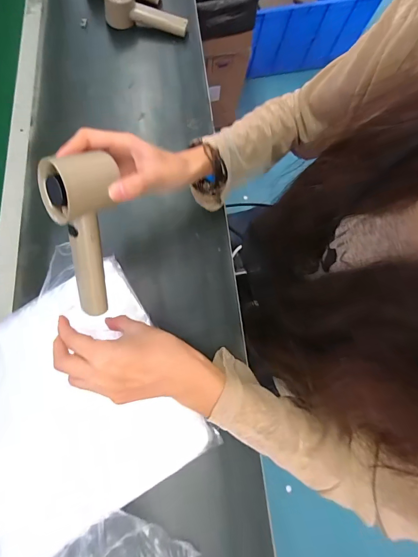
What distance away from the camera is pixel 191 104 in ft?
1.625

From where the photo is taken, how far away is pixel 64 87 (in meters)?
0.463

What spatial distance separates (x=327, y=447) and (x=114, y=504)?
234 mm

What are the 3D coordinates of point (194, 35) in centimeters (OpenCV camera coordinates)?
(-2.6, -45.0, 50.3)

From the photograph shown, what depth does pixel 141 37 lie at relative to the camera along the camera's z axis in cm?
50.4

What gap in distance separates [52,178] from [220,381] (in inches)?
9.75

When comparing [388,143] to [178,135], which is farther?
[178,135]

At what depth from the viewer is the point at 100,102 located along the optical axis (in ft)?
1.556

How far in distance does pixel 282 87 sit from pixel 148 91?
113.5cm

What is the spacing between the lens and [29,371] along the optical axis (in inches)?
15.79

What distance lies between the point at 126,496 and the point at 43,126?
505mm

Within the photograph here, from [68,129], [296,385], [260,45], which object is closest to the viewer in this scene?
[296,385]

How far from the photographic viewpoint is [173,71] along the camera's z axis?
19.74 inches

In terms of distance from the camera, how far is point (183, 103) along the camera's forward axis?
0.494 metres

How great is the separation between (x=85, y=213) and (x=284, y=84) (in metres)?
1.447

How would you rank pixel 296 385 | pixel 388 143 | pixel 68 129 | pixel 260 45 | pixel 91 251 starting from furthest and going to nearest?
pixel 260 45 → pixel 68 129 → pixel 296 385 → pixel 91 251 → pixel 388 143

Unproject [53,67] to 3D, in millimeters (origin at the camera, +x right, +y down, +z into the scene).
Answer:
(-271, -365, 458)

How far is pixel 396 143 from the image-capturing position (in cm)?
21.2

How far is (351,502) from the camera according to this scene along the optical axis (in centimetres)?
37.0

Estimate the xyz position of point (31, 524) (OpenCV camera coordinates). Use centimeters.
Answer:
(-18.8, 24.1, 37.8)

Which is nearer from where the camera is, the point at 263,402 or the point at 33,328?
the point at 263,402

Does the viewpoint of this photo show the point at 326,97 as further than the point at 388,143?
Yes
